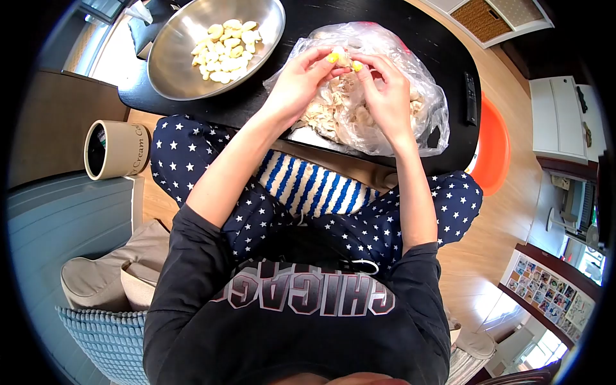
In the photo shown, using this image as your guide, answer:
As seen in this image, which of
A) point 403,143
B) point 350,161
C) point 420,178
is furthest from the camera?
point 350,161

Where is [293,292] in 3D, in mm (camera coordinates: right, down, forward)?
(-20, 115, 225)

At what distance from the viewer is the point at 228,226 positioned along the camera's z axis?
32.9 centimetres

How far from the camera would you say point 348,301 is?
0.764 ft

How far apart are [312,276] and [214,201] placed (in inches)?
6.69

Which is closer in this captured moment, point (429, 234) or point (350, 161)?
point (429, 234)

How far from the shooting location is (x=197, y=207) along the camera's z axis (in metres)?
0.249

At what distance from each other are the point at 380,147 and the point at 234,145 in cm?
21.0

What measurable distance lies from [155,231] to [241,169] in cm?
74.4

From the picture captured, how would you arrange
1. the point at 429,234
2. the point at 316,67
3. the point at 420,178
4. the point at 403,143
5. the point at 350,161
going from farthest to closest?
the point at 350,161, the point at 429,234, the point at 420,178, the point at 403,143, the point at 316,67

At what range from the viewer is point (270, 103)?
0.678 feet

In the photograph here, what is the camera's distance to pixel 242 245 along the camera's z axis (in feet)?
1.238

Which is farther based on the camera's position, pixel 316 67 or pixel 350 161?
pixel 350 161

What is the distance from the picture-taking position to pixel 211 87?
0.299 meters

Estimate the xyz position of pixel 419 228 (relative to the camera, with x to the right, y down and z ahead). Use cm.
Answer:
(17.6, 4.7, 28.3)

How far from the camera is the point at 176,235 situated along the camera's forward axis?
242mm

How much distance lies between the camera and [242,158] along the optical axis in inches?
9.13

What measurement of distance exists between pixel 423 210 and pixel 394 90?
0.594 feet

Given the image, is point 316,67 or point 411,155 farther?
point 411,155

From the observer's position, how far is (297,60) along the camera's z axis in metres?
0.198

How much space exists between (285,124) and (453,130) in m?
0.402

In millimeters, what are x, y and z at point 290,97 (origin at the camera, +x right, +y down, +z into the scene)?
(-22, -115, 199)

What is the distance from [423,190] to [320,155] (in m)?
0.535
